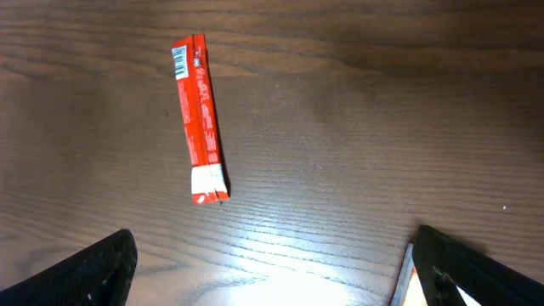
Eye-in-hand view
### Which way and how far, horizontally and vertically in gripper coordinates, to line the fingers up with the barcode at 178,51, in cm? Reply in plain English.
The alignment correction needed for the barcode at 178,51 in gripper coordinates is 8.7 centimeters to the left and 5.0 centimeters up.

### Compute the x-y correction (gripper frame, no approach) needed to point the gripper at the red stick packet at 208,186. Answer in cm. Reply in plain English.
The alignment correction needed for the red stick packet at 208,186 in the gripper's own frame is 5.7 centimeters to the left and 6.4 centimeters down.

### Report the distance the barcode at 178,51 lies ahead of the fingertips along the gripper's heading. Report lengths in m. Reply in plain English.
Along the tool axis, the barcode at 178,51 sits beyond the tool tip by 0.203 meters.

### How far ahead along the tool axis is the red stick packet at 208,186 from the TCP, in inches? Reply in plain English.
In the gripper's forward direction, the gap from the tips to the red stick packet at 208,186 measures 5.8 inches.

